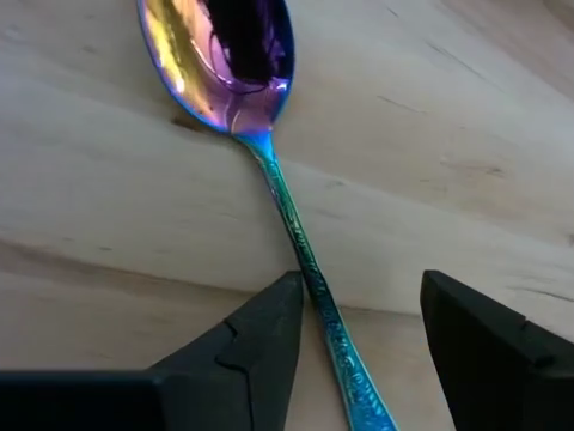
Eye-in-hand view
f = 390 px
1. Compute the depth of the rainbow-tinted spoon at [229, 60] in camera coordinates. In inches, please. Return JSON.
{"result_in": 3.4}
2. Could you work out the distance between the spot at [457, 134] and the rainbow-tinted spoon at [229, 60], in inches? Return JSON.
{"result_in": 2.5}
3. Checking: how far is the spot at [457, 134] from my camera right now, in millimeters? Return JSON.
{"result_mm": 102}
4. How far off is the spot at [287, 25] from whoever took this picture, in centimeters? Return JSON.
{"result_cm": 8.8}
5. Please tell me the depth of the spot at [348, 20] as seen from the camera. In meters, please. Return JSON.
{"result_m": 0.095}
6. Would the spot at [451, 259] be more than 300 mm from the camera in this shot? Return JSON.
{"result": false}
